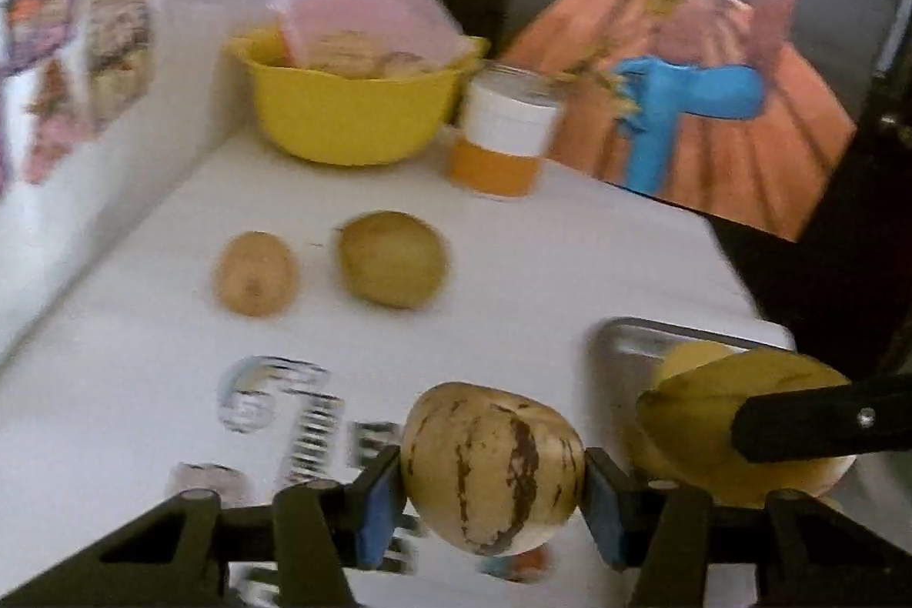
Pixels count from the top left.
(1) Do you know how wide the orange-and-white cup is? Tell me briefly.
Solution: The orange-and-white cup: about 0.078 m.
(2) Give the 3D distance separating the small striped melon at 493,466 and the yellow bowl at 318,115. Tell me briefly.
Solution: Around 0.348 m.
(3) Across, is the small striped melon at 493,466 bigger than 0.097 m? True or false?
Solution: False
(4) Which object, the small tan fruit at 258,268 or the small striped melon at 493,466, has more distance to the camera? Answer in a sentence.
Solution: It would be the small tan fruit.
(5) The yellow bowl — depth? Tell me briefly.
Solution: 0.391 m, roughly.
